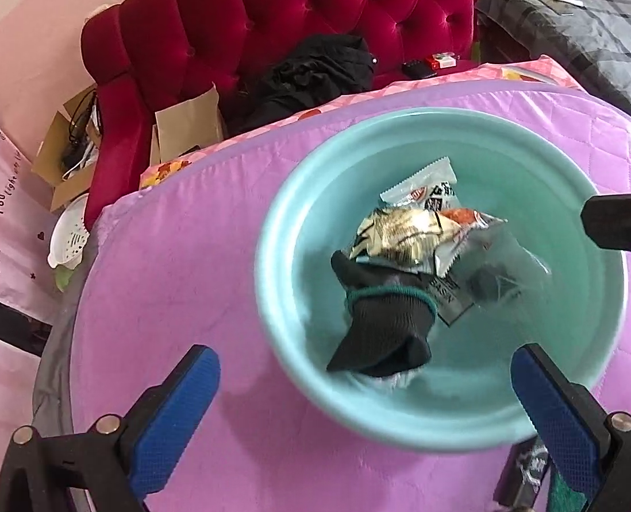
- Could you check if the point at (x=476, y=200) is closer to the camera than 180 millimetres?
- no
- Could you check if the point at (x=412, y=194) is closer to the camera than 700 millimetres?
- yes
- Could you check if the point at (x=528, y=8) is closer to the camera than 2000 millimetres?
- yes
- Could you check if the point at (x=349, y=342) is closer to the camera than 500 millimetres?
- yes
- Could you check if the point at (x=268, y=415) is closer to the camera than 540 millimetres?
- yes
